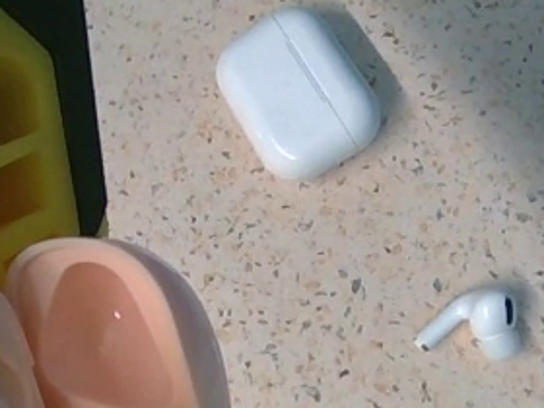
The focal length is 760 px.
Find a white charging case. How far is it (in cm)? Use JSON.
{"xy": [298, 96], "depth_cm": 25.7}
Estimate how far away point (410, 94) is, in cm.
26.8
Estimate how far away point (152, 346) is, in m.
0.08
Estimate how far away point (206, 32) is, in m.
0.30
